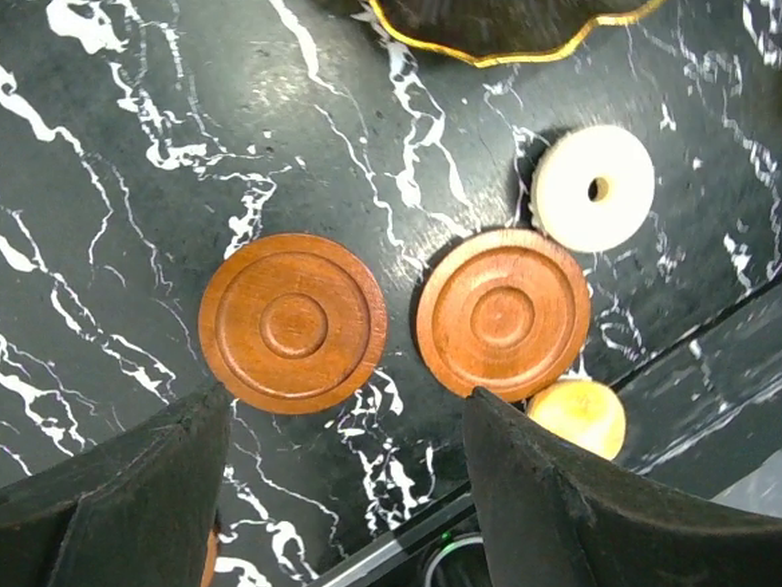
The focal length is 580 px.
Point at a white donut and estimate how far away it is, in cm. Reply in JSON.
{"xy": [593, 180], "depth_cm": 33.6}
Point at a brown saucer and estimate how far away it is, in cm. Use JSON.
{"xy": [293, 310], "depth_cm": 34.1}
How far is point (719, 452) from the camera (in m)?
0.41
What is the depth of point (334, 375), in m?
0.35
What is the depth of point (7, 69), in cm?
29.6
